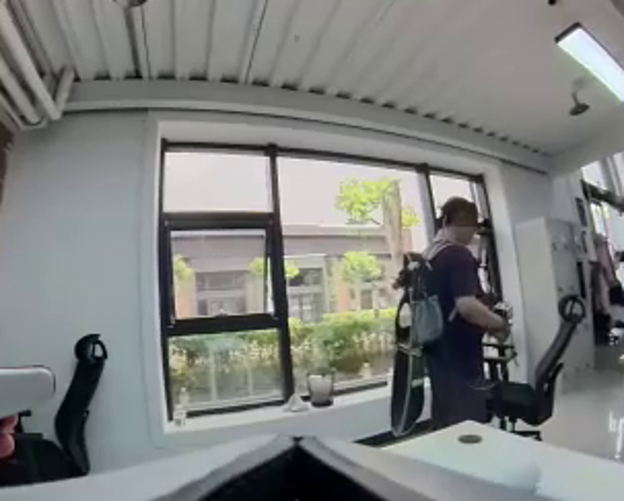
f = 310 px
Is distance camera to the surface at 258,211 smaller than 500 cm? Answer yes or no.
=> yes
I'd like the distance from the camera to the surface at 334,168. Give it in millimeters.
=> 2937
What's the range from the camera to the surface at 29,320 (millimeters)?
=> 1548
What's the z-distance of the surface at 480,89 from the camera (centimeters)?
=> 249.0
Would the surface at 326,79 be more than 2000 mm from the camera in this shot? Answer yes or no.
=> yes
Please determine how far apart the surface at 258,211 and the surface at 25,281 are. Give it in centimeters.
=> 179.0
